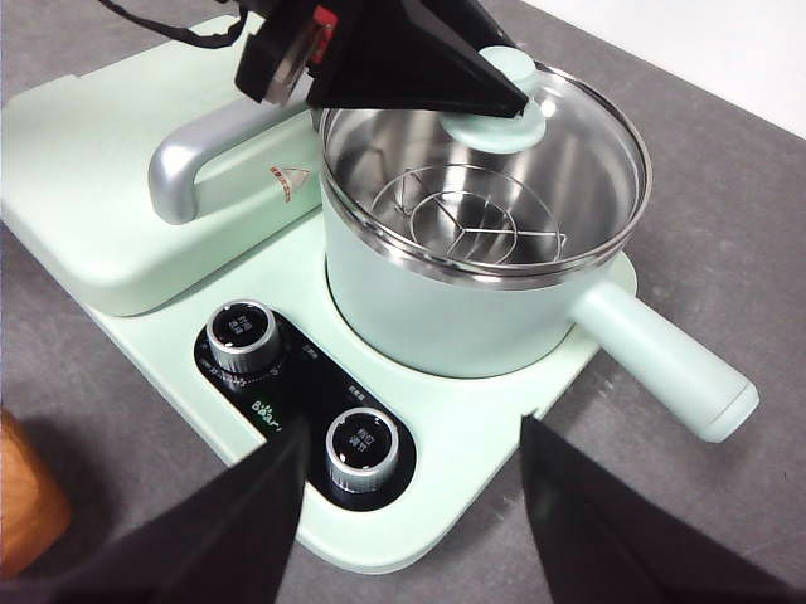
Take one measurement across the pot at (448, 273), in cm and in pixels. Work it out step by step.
Actual span ≈ 14.4 cm
Edge pixels: (370, 345), (637, 223)
Span in pixels = √((637 - 370)² + (345 - 223)²) = 294 px
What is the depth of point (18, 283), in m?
0.373
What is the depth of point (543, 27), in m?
0.641
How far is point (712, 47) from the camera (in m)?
0.573
